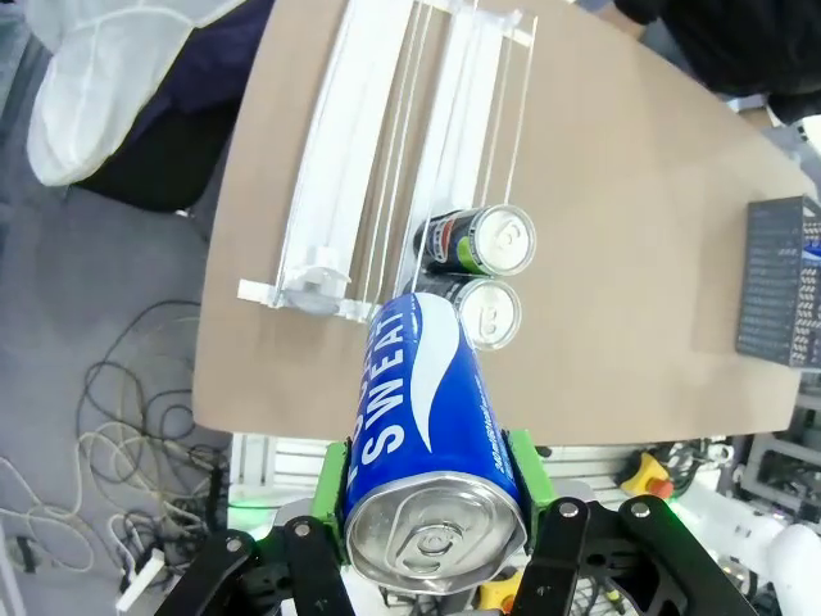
Jaw opening for the can at 482,240?
2.0 inches
Tell me how far into the scene the can at 482,240 sits, measured from the camera.
13.3 inches
